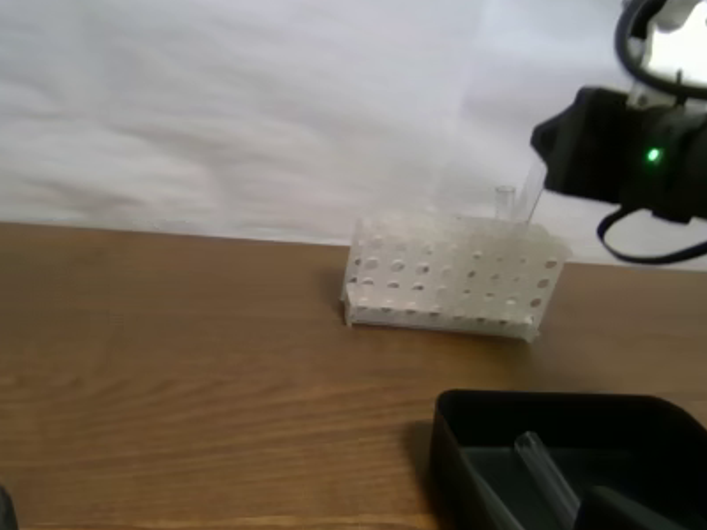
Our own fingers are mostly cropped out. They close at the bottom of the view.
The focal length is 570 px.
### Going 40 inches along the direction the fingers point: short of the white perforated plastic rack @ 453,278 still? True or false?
False

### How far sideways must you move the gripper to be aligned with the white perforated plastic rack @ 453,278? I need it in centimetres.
11.5 to the right

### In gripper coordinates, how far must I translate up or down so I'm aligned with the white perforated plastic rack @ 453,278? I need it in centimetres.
12.0 down

